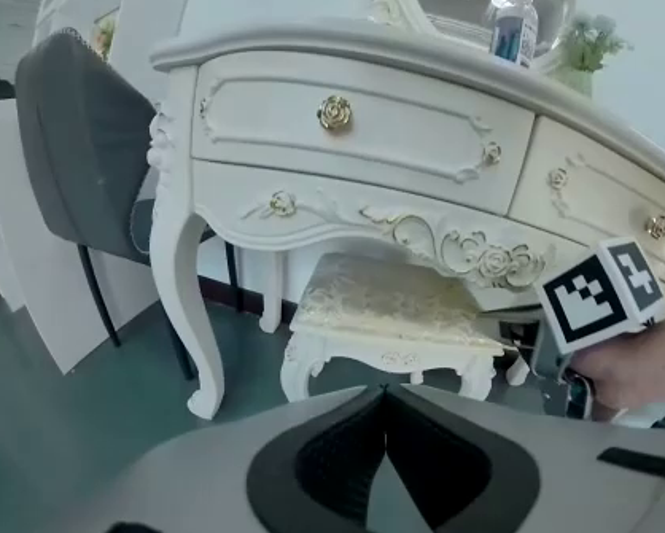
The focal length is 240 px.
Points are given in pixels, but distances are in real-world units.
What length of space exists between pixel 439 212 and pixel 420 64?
153 mm

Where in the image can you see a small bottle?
(509, 27)

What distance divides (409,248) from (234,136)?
0.754ft

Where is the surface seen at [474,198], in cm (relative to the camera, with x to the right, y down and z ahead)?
(15.1, -7.6, 22.5)

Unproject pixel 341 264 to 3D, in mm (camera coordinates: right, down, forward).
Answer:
(16, -3, 453)

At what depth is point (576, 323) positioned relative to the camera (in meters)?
0.115

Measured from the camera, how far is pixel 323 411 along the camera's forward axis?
82 mm

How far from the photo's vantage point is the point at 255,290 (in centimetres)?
88.7

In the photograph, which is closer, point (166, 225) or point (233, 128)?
point (233, 128)

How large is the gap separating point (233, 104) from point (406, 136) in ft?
0.612

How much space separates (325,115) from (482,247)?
0.217 metres

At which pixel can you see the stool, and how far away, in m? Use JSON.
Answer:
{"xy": [398, 303], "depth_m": 0.373}

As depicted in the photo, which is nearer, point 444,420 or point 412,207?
point 444,420

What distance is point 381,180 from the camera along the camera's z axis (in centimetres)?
24.1

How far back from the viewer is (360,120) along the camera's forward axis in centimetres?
21.8

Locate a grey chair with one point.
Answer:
[81,155]

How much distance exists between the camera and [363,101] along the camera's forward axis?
0.686 feet

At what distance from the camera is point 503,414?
0.063 m

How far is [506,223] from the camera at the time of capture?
223mm

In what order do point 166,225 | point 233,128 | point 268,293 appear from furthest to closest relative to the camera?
point 268,293 > point 166,225 > point 233,128
